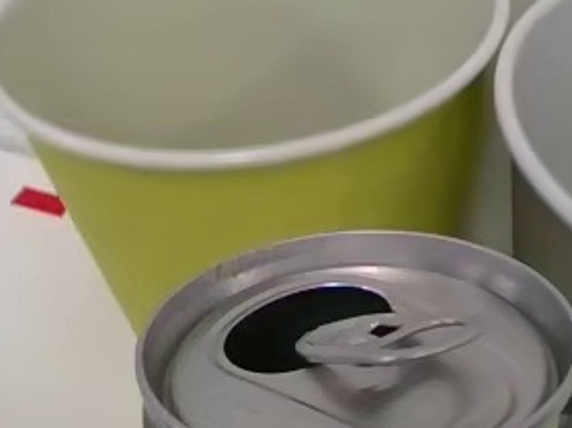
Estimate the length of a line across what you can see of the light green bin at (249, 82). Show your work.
Actual size ~ 17.8 cm
Edge pixels: (39, 160), (510, 9)
Size in pixels = sqrt((510 - 39)**2 + (160 - 9)**2) = 495 px
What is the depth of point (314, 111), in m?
0.453
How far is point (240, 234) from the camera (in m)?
0.274
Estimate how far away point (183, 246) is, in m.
0.283
